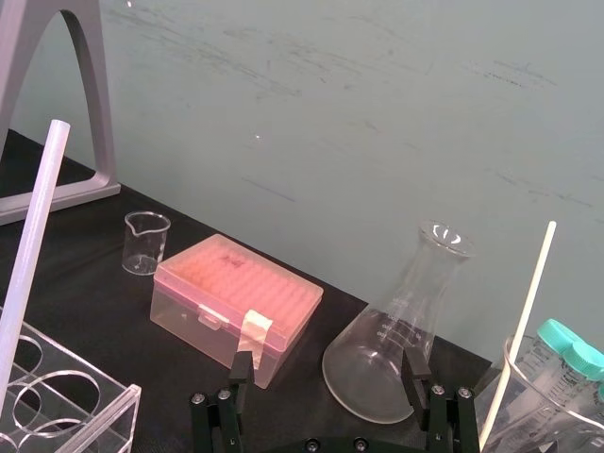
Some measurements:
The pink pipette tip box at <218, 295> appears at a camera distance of 27 centimeters.
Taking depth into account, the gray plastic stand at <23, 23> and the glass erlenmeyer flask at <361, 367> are 37 centimeters apart.
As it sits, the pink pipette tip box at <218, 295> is 6 centimeters tall.
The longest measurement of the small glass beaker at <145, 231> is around 6 centimeters.
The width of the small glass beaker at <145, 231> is 3 centimeters.
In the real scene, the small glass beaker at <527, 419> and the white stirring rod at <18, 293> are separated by 29 centimeters, point to point.
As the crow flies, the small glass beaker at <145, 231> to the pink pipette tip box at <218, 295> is 10 centimeters.
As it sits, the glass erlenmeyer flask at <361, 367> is 15 centimeters tall.
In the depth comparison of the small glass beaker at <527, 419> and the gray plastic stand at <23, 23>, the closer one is the small glass beaker.
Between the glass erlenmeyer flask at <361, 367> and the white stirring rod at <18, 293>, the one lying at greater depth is the glass erlenmeyer flask.
